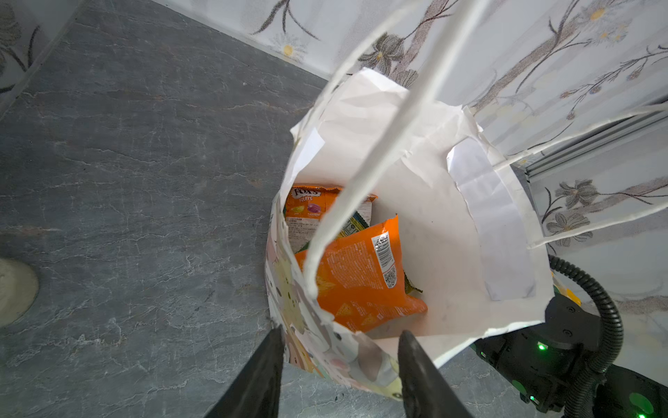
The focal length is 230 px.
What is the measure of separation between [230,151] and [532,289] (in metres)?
0.400

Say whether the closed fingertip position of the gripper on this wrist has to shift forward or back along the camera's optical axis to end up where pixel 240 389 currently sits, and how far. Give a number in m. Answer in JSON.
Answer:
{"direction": "back", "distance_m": 0.031}

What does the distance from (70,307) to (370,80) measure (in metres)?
0.359

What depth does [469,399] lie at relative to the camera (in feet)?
1.344

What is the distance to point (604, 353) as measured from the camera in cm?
19.2

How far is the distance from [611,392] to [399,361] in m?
0.286

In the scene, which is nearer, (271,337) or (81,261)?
(271,337)

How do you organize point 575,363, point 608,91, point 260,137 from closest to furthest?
point 575,363 < point 260,137 < point 608,91

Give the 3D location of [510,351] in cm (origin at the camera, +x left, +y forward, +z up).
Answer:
(-18.9, 26.0, -15.1)

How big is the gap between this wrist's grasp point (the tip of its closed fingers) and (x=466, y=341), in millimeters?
91

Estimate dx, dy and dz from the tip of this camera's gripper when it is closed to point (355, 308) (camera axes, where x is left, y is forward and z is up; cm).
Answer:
(-1.5, 13.3, -4.1)

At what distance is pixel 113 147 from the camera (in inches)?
11.92

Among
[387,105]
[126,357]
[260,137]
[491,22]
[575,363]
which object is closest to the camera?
[387,105]

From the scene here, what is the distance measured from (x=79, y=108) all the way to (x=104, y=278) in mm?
212

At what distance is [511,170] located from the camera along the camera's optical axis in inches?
8.21

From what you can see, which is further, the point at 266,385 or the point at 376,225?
the point at 376,225

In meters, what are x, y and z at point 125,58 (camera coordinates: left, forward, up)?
(0.321, 0.346, 0.206)

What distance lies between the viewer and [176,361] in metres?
0.262

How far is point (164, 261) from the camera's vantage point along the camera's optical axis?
287 millimetres

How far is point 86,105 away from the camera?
0.305 m

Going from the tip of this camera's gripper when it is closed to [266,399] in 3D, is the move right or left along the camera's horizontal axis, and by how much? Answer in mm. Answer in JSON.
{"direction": "left", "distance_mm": 24}

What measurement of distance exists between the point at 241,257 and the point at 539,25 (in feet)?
2.233

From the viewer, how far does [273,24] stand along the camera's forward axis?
0.464 metres

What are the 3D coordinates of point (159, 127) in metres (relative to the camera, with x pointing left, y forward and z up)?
(0.262, 0.335, 0.107)

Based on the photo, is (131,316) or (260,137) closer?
(131,316)

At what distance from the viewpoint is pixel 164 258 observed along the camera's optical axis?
11.34 inches

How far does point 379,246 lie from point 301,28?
1.539 feet
